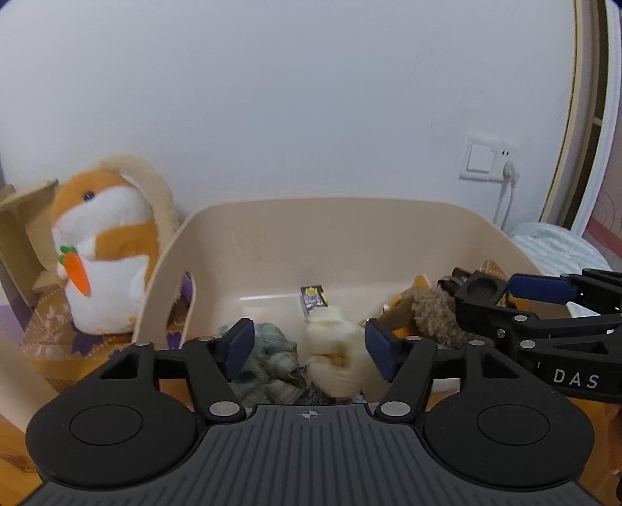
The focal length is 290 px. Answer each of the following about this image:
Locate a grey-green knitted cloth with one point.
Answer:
(268, 362)

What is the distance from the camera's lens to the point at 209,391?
2.65 inches

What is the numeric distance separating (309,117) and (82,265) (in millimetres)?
324

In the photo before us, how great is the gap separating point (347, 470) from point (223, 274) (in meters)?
0.273

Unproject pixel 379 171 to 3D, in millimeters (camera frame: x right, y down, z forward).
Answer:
(108, -132, 435)

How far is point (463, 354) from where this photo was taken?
8.6 cm

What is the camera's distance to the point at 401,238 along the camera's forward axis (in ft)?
1.017

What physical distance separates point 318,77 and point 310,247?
0.227 metres

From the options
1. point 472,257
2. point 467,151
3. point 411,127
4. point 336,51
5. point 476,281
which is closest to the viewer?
point 476,281

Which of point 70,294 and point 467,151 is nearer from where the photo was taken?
point 70,294

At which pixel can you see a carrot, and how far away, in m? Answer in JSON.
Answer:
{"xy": [77, 274], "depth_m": 0.199}

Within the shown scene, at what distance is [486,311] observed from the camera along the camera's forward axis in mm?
142

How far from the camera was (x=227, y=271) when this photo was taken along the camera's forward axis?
29.7 centimetres

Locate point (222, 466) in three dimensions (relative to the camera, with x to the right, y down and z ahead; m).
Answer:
(-0.017, 0.040, 0.042)

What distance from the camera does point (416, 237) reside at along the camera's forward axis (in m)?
0.310

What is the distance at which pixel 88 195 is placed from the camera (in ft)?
0.673

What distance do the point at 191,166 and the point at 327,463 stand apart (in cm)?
38.4

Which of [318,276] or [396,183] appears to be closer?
[318,276]

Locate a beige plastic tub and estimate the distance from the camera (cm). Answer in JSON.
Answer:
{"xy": [272, 234], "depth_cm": 28.9}

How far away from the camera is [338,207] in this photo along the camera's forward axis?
0.285 meters
